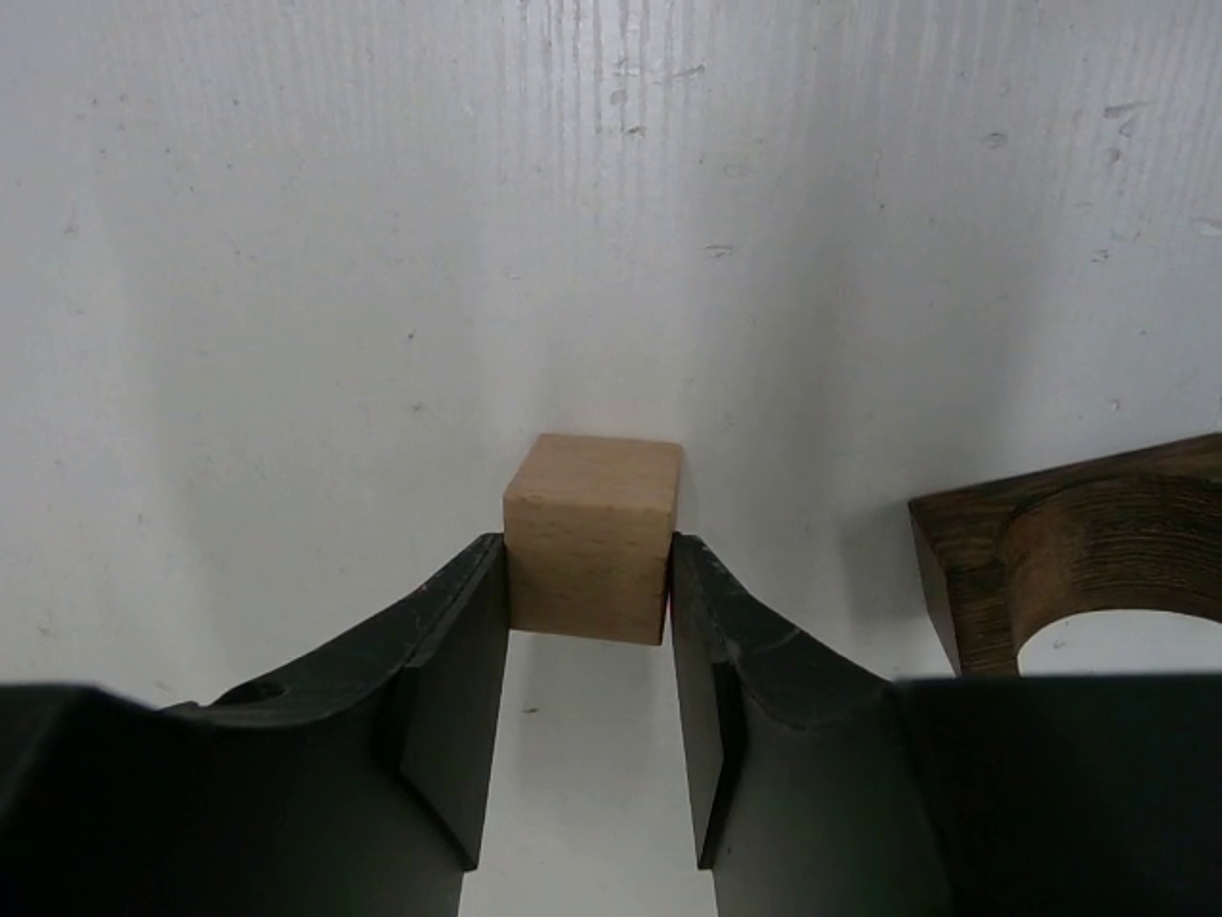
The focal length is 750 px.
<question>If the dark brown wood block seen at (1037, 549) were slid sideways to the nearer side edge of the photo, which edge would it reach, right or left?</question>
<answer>right</answer>
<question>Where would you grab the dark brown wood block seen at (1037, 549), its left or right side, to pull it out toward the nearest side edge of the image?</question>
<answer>right</answer>
